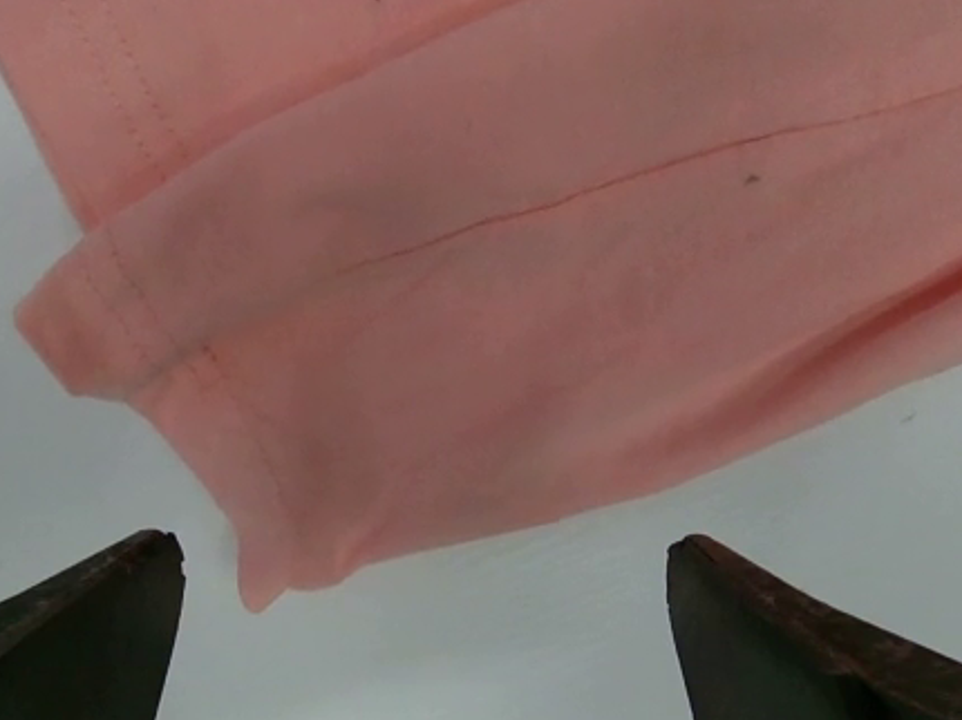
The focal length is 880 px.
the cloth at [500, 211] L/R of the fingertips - Right
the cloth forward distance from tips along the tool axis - 6.0 centimeters
